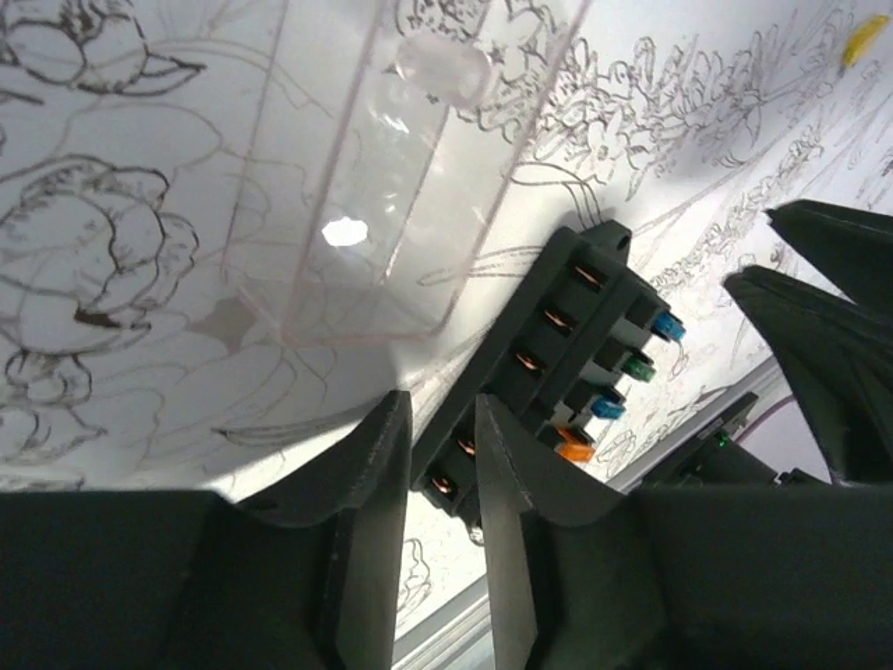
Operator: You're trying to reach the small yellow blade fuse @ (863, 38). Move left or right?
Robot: right
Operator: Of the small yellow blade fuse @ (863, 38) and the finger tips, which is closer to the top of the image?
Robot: the small yellow blade fuse @ (863, 38)
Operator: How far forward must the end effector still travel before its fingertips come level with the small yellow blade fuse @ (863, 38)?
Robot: approx. 153 mm
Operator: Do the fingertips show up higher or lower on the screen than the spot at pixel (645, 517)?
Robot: higher
